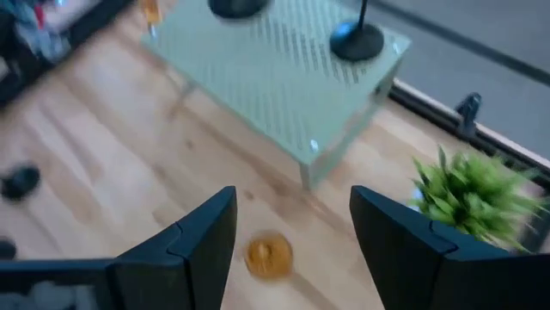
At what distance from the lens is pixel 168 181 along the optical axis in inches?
18.48

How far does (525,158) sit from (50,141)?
31.60 inches

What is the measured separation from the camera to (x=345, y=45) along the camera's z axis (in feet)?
1.135

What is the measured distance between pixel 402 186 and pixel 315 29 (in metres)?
0.261

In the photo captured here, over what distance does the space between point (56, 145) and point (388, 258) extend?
62.6 cm

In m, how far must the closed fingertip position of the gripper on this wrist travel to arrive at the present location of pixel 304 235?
0.322

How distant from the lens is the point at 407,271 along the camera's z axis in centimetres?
7.1

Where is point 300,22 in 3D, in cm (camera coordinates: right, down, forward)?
(4.0, -18.3, 38.6)

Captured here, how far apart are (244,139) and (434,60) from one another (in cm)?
142.3

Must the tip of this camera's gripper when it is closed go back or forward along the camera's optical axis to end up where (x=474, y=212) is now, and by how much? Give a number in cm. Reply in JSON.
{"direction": "forward", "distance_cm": 15.8}

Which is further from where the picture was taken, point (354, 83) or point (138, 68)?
point (138, 68)

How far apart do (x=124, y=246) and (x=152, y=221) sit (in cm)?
5.6

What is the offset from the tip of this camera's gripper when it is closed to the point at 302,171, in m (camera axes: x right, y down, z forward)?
(0.028, 0.003, 0.246)

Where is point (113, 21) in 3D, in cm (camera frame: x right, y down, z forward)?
(-36.2, -30.5, 63.3)

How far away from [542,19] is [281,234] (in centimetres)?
198.7

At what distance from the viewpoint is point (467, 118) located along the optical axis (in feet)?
1.389

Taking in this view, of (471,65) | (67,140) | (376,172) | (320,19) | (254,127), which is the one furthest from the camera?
(471,65)

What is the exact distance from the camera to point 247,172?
1.509 ft

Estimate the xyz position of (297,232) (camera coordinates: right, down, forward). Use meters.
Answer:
(0.039, 0.114, 0.415)

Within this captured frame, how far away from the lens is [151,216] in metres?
0.449

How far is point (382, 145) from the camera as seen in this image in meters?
0.449

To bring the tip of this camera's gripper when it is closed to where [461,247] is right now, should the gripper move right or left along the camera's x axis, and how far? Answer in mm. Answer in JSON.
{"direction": "right", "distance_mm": 32}

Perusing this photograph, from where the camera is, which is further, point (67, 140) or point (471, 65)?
point (471, 65)

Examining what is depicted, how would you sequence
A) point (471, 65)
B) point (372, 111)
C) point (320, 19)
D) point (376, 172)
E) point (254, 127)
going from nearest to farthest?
point (254, 127)
point (320, 19)
point (376, 172)
point (372, 111)
point (471, 65)

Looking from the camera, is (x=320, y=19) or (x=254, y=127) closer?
(x=254, y=127)

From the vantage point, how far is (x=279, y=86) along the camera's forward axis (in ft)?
1.151

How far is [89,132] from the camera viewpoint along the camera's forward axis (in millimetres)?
525
